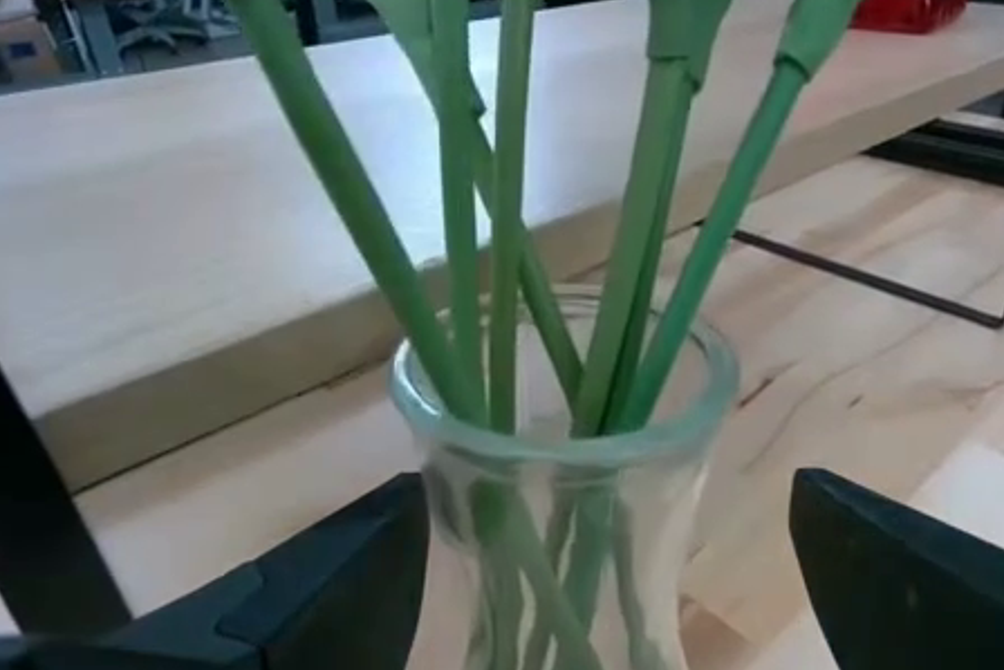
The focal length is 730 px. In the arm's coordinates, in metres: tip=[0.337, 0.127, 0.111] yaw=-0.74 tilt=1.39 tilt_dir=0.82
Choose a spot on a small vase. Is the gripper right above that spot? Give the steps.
Small vase: pixel (563, 514)
Spot straight below the gripper: (618, 503)
Error right in the image ≈ -0.008 m
Error up in the image ≈ -0.014 m
Image right, in the arm's axes = (cos(yaw), sin(yaw)) = (cos(-0.74), sin(-0.74)) = (0.738, -0.674)
Image up, in the arm's axes = (-sin(yaw), cos(yaw)) = (0.674, 0.738)
Move = error right × image right + error up × image up = -0.008 × (0.738, -0.674) + (-0.014) × (0.674, 0.738) = (-0.015, -0.005) m
New position = tip + move = (0.337, 0.127) + (-0.015, -0.005) = (0.322, 0.122) m
Length of the move = √((-0.015)² + (-0.005)²) = 0.016 m
Lined up (within 0.02 m)? 0.016 < 0.02, so yes
